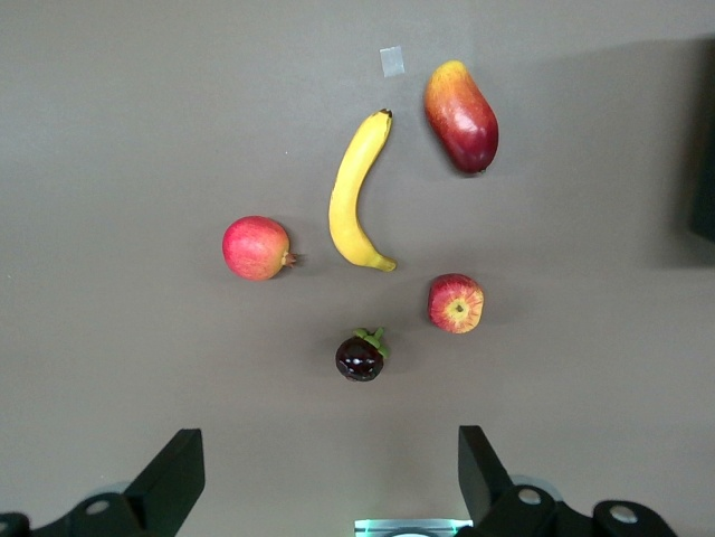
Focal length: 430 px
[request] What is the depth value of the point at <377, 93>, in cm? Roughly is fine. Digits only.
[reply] 50
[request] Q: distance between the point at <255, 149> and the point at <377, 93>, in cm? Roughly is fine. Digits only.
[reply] 16
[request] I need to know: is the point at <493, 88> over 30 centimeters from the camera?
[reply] yep
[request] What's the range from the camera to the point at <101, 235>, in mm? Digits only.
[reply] 567
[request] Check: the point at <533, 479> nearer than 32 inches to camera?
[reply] yep
